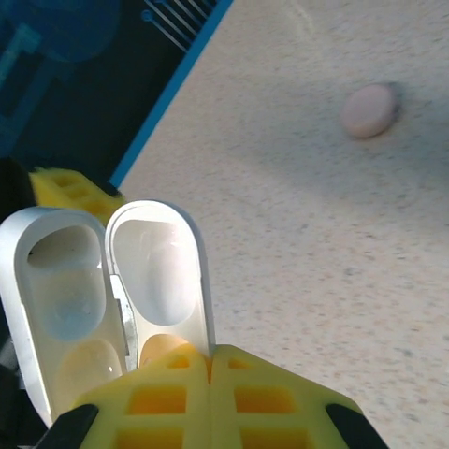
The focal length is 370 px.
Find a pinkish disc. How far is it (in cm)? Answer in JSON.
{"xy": [369, 109], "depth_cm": 31.5}
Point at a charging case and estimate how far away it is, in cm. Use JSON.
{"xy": [105, 281], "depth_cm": 10.6}
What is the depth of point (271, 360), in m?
0.309
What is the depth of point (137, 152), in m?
0.676
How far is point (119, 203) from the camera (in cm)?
15.7
